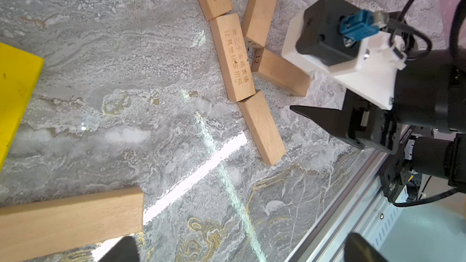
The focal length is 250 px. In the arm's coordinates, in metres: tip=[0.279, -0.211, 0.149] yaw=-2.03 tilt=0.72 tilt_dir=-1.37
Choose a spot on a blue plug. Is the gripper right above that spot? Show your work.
Blue plug: pixel (358, 26)
Going straight down, the gripper lands at: (147, 162)
Error right in the picture ≈ 0.080 m
Error up in the picture ≈ 0.088 m
Picture right, in the arm's axes = (cos(yaw), sin(yaw)) = (cos(-2.03), sin(-2.03)) = (-0.443, -0.896)
Picture up, in the arm's axes = (-sin(yaw), cos(yaw)) = (0.896, -0.443)
Move = error right × picture right + error up × picture up = 0.080 × (-0.443, -0.896) + 0.088 × (0.896, -0.443) = (0.043, -0.111) m
Target = tip + move = (0.279, -0.211) + (0.043, -0.111) = (0.322, -0.322) m
Distance to move = √(0.043² + (-0.111)²) = 0.119 m
Lined up (within 0.02 m)? 0.119 ≥ 0.02, so no
